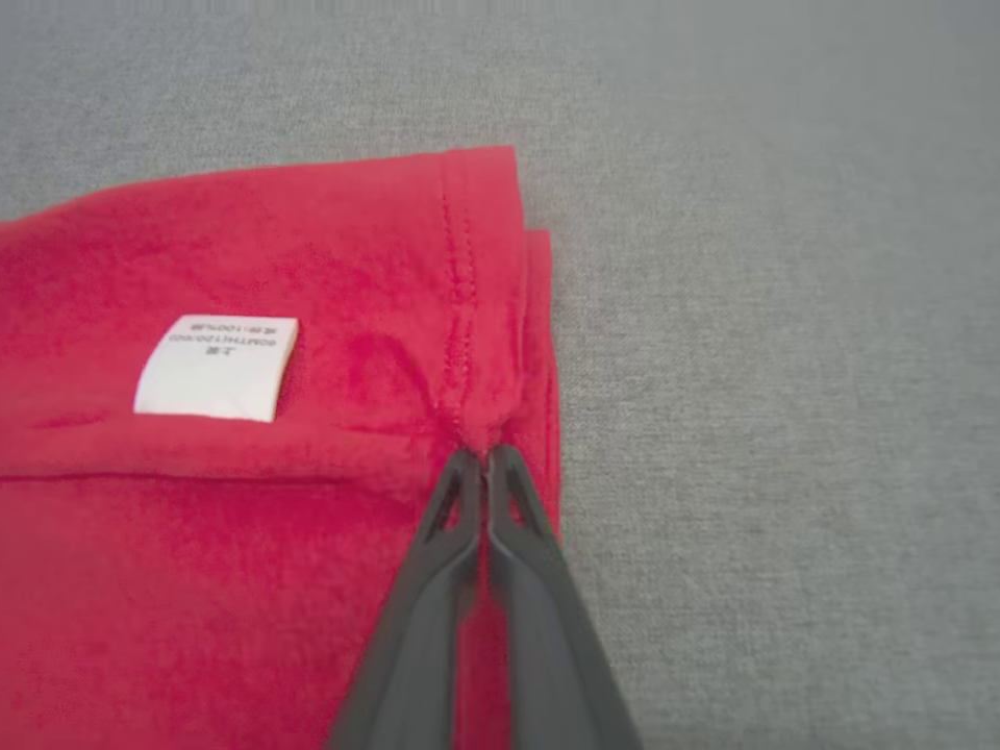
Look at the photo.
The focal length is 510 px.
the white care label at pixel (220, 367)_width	2.9 cm.
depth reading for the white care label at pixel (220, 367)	10.4 cm.
